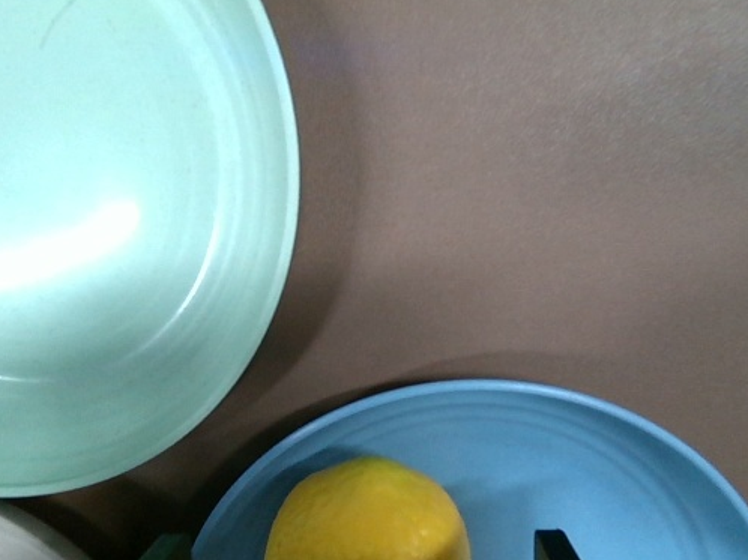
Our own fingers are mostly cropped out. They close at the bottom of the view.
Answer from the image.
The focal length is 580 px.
From the current fingertip position, the mint-green plate at (110, 159) is reached by moving 7 centimetres left, 11 centimetres up and 1 centimetre forward.
The distance between the lens and the blue plate at (530, 457) is 18 centimetres.
Looking through the wrist camera, the vertical separation between the gripper's forward line and the blue plate at (530, 457) is 2 centimetres up.
